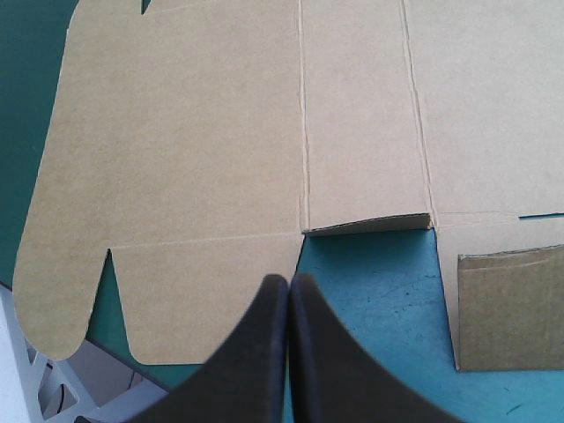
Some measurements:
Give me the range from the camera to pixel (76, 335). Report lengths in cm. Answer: Around 37 centimetres.
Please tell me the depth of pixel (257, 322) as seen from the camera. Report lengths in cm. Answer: Maybe 9 centimetres.
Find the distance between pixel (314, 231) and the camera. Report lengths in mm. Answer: About 338 millimetres.
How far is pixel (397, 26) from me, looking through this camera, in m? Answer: Depth: 0.41 metres.
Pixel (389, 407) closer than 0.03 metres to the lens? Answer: no
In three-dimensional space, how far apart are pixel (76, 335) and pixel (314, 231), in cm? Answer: Estimated: 22 centimetres.
